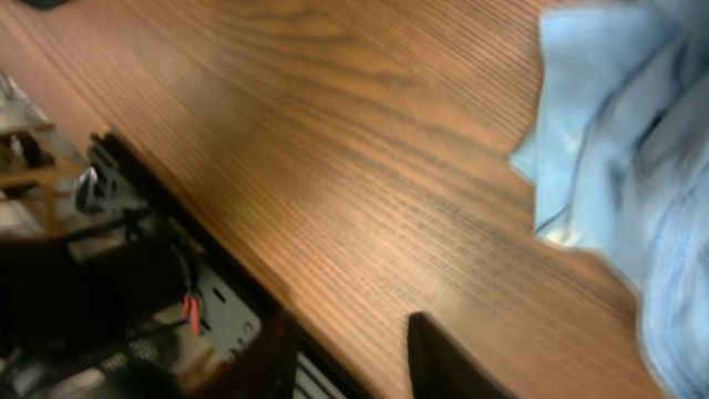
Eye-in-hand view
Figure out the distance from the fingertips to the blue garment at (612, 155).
15.2 cm
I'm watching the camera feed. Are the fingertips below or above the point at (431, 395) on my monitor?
above
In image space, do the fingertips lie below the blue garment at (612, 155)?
yes
